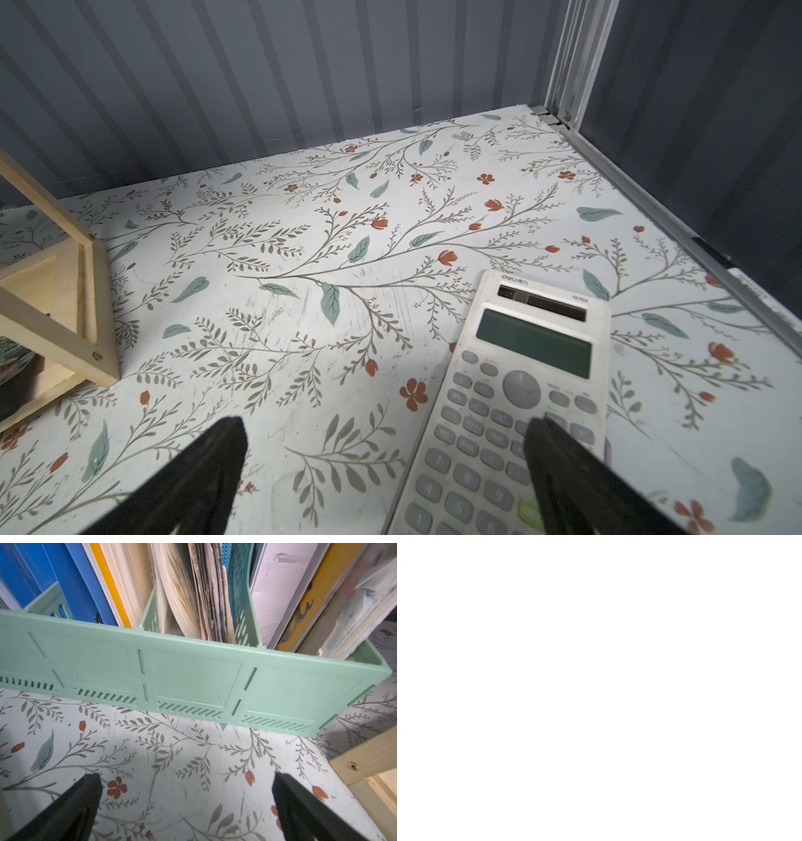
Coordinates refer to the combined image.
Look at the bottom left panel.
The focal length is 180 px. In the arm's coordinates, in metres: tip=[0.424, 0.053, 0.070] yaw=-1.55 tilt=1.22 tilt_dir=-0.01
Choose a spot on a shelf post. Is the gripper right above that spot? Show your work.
Shelf post: pixel (390, 750)
Where the gripper would land: (179, 807)
Error right in the picture ≈ 0.138 m
Error up in the picture ≈ 0.022 m
Picture right, in the arm's axes = (cos(yaw), sin(yaw)) = (cos(-1.55), sin(-1.55)) = (0.021, -1.000)
Picture up, in the arm's axes = (-sin(yaw), cos(yaw)) = (1.000, 0.021)
Move = error right × picture right + error up × picture up = 0.138 × (0.021, -1.000) + 0.022 × (1.000, 0.021) = (0.025, -0.138) m
Target = tip + move = (0.424, 0.053) + (0.025, -0.138) = (0.449, -0.085) m
Length of the move = √(0.025² + (-0.138)²) = 0.140 m
Lined up (within 0.02 m)? 0.140 ≥ 0.02, so no
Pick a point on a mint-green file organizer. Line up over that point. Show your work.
Mint-green file organizer: pixel (178, 679)
Where the gripper would land: (179, 807)
Error right in the picture ≈ -0.005 m
Error up in the picture ≈ 0.069 m
Picture right, in the arm's axes = (cos(yaw), sin(yaw)) = (cos(-1.55), sin(-1.55)) = (0.021, -1.000)
Picture up, in the arm's axes = (-sin(yaw), cos(yaw)) = (1.000, 0.021)
Move = error right × picture right + error up × picture up = -0.005 × (0.021, -1.000) + 0.069 × (1.000, 0.021) = (0.069, 0.006) m
Target = tip + move = (0.424, 0.053) + (0.069, 0.006) = (0.493, 0.059) m
Length of the move = √(0.069² + 0.006²) = 0.069 m
Lined up before moving (within 0.02 m)? 0.069 ≥ 0.02, so no
